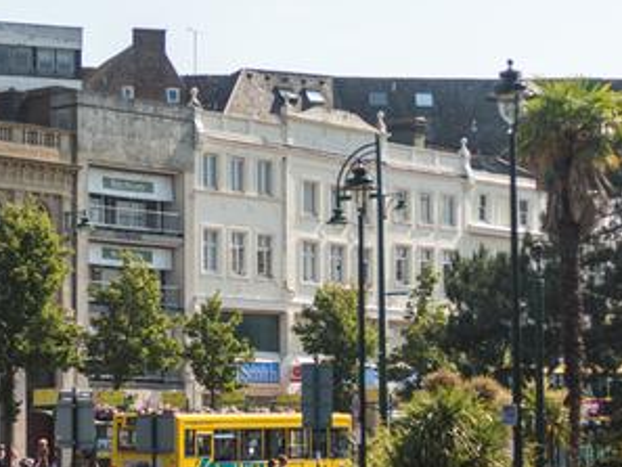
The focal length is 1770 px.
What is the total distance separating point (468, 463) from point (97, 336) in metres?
33.4

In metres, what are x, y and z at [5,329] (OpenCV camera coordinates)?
(-10.41, 3.27, 59.85)

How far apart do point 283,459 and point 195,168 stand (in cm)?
2597

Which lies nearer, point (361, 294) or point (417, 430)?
point (417, 430)

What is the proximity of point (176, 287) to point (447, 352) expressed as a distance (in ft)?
52.0

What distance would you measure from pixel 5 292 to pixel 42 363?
9.35 feet

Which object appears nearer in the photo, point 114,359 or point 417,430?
point 417,430

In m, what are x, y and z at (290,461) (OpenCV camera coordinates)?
(-0.62, 6.79, 52.46)

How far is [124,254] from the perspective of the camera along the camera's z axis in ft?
222

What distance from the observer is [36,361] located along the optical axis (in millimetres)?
60424

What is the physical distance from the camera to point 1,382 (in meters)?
62.8

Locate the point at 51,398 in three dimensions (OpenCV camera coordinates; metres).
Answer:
(-9.41, 5.98, 63.68)

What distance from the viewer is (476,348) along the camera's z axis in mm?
61883

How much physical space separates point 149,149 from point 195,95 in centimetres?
470

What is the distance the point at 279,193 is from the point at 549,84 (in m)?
51.5

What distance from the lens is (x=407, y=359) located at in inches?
2816

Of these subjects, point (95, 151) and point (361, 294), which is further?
point (95, 151)

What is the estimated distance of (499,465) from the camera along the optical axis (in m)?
33.9

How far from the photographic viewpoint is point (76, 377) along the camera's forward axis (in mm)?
69533

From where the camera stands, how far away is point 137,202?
74089mm

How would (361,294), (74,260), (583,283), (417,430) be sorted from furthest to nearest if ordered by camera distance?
(74,260)
(583,283)
(361,294)
(417,430)

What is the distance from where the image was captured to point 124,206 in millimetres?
73615

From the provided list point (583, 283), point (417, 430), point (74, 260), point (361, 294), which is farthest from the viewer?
point (74, 260)
